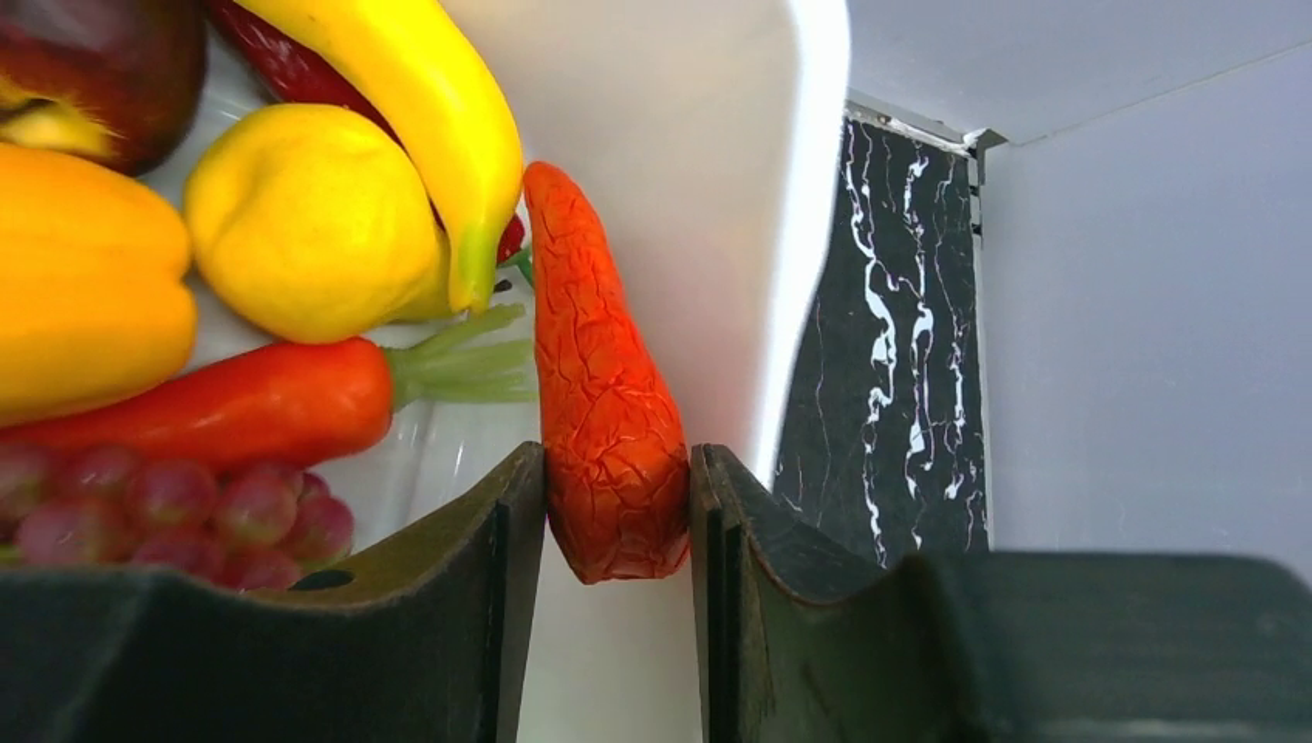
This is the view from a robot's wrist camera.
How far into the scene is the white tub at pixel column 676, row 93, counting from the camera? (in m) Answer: 0.204 m
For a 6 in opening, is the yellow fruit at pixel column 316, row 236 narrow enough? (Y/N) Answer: Y
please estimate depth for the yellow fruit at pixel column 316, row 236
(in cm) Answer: 18.1 cm
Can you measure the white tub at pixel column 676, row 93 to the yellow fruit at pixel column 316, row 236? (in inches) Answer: 4.4 in
